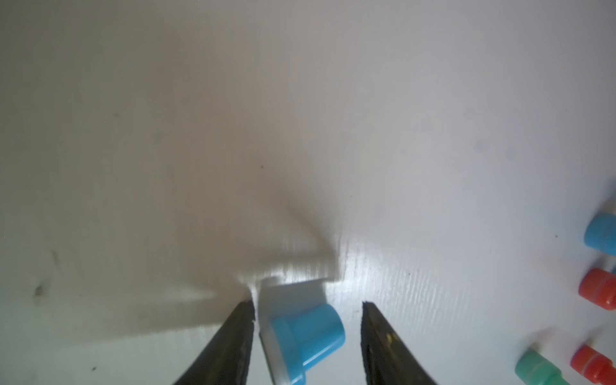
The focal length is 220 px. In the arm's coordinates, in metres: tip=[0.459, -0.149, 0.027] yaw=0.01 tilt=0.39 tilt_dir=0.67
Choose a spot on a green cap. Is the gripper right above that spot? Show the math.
Green cap: pixel (535, 371)
Where the gripper would land: (306, 313)
Gap right in the image ≈ 0.192 m
Gap up in the image ≈ -0.101 m
Image right, in the arm's axes = (cos(yaw), sin(yaw)) = (cos(0.01), sin(0.01)) = (1.000, 0.010)
Image up, in the arm's axes = (-sin(yaw), cos(yaw)) = (-0.010, 1.000)
Move = gap right × image right + gap up × image up = 0.192 × (1.000, 0.010) + (-0.101) × (-0.010, 1.000) = (0.193, -0.099) m
New position = tip + move = (0.459, -0.149) + (0.193, -0.099) = (0.652, -0.248) m
Distance to move = √(0.193² + (-0.099)²) = 0.217 m
Lined up (within 0.02 m)? 0.217 ≥ 0.02, so no
